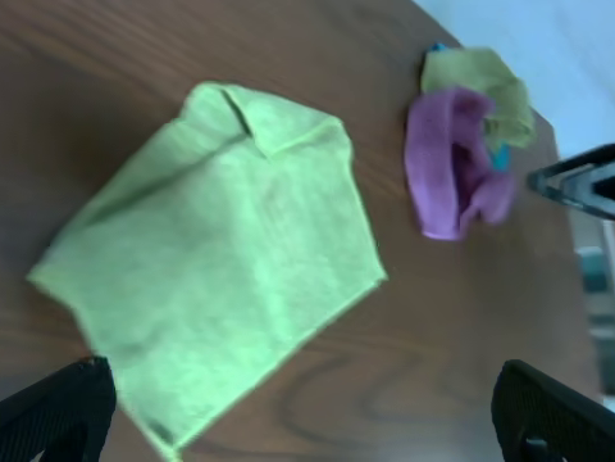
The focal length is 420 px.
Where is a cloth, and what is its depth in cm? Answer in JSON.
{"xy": [214, 257], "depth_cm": 31.5}
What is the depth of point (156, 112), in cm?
31.7
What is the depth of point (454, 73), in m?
0.596
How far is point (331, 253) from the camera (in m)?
0.404
